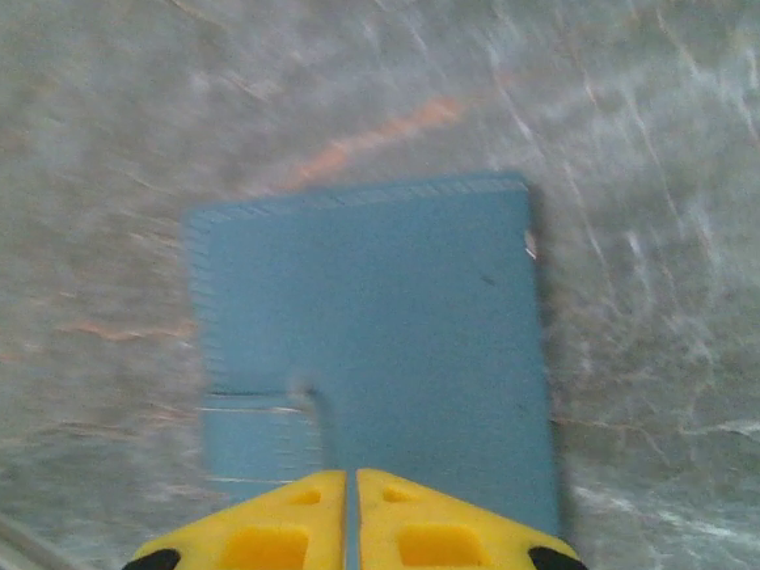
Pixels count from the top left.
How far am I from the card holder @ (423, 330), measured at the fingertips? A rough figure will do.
The Euclidean distance from the gripper fingertips to the card holder @ (423, 330) is 0.05 m.
